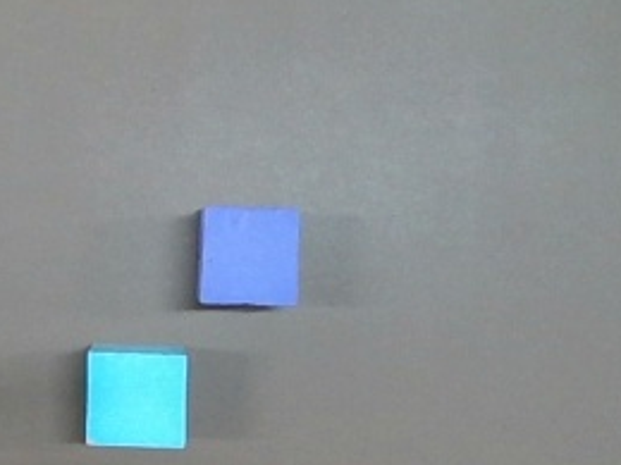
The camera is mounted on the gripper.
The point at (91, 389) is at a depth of 0.547 m.
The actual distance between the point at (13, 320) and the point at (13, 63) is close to 0.172 m.
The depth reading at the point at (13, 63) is 0.602 m.
